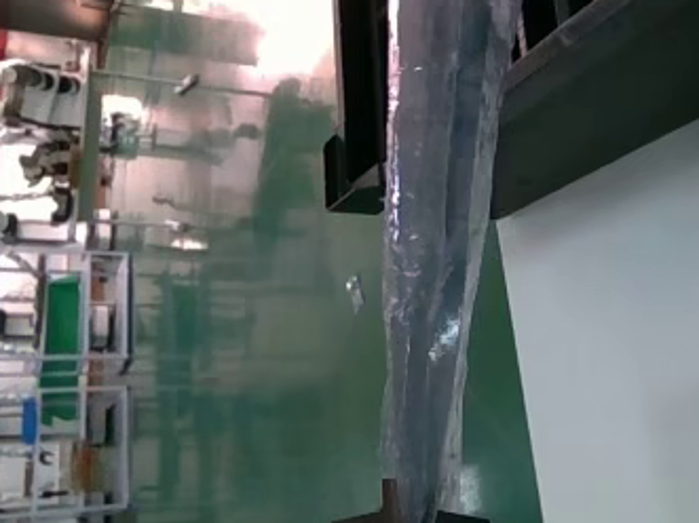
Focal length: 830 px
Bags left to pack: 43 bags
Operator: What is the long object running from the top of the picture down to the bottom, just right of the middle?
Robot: A clear, crinkled plastic bag or wrap
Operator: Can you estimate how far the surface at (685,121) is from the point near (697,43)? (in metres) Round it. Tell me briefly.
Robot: 0.1 metres
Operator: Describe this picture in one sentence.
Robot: A gripper at the bottom edge holds a long piece of clear, crinkled plastic in an indoor space with a shiny green floor, metal-framed racks on the left and a white surface on the right.
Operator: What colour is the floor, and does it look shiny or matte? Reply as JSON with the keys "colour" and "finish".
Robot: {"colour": "green", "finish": "shiny"}
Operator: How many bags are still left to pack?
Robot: There are 43 bags left to pack.
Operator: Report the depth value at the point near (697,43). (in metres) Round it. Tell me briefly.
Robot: Depth: 0.4 metres.
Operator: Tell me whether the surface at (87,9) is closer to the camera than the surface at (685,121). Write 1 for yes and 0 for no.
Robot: 0
